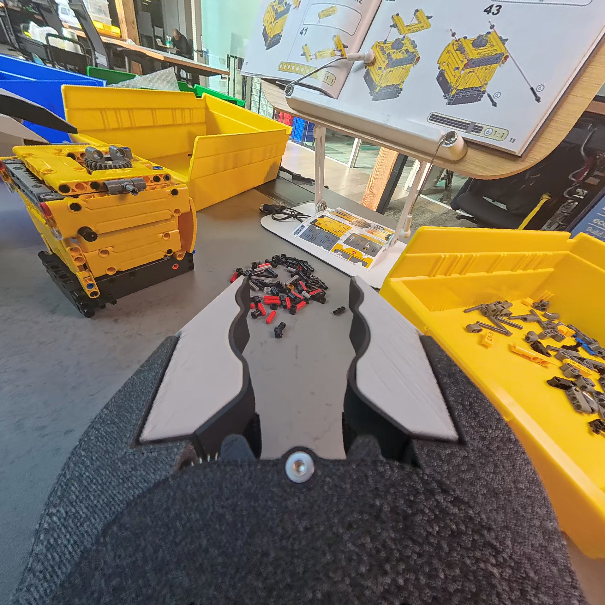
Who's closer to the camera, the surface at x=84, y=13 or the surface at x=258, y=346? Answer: The surface at x=258, y=346
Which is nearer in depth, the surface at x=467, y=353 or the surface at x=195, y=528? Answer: The surface at x=195, y=528
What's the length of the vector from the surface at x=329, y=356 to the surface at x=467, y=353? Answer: Roughly 10.6 centimetres
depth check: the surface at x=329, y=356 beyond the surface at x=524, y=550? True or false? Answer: True
